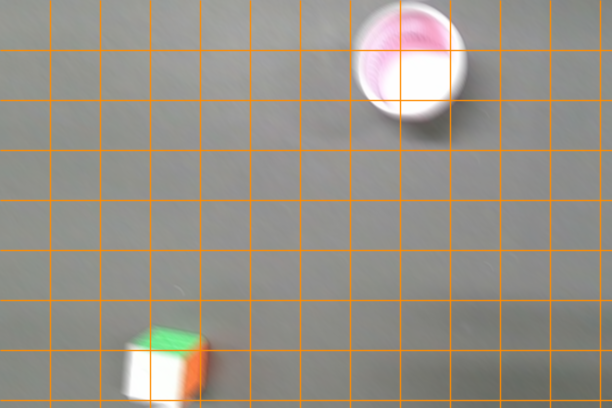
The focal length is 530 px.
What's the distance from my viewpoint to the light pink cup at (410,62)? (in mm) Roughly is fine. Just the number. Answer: 517
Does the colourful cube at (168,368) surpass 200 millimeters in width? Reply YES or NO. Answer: NO
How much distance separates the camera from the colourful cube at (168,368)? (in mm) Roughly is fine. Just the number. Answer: 558
